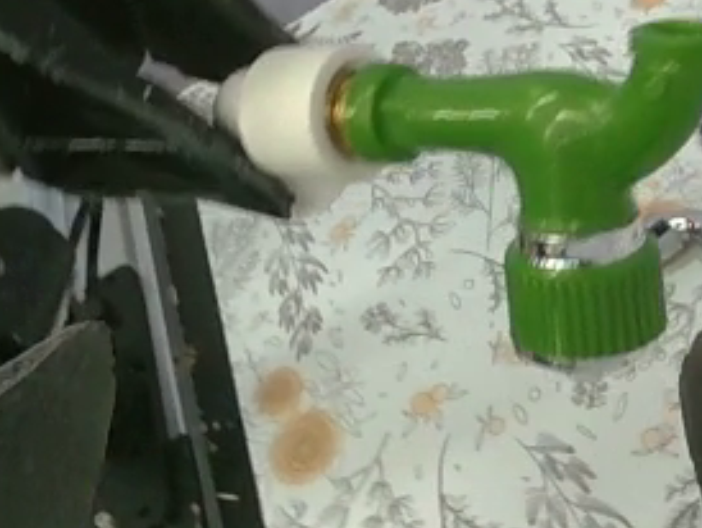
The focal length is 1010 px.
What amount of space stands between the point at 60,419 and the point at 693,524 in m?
0.32

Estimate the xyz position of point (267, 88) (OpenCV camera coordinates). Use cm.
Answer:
(-2.2, -4.8, 27.5)

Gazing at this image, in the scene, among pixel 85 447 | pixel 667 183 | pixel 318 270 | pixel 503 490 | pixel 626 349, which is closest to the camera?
pixel 85 447

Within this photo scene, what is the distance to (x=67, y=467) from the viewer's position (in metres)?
0.13

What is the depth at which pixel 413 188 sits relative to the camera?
1.895 ft

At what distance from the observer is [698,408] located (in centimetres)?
14.0

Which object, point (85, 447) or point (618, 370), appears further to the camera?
point (618, 370)

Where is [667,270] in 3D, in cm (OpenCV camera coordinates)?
(14.8, 0.3, 46.1)

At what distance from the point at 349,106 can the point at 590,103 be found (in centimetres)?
6.9

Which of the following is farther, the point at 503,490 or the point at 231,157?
the point at 503,490

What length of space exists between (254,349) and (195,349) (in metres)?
0.05

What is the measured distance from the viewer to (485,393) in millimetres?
471

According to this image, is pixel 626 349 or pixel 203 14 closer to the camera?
pixel 626 349

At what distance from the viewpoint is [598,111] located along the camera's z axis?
21.3cm

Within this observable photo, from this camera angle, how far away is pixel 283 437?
0.52 metres

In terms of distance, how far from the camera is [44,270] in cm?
50.2

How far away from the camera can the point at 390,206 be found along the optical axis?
1.894 feet

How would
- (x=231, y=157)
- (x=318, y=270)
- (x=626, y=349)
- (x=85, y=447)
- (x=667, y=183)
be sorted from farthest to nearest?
(x=318, y=270), (x=667, y=183), (x=231, y=157), (x=626, y=349), (x=85, y=447)

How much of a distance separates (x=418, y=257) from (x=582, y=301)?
32.0 cm

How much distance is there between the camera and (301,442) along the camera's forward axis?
0.51 m

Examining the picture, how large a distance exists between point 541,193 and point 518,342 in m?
0.04

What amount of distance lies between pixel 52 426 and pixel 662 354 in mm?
356

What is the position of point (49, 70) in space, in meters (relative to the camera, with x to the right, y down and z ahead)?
(-0.077, -0.050, 0.260)
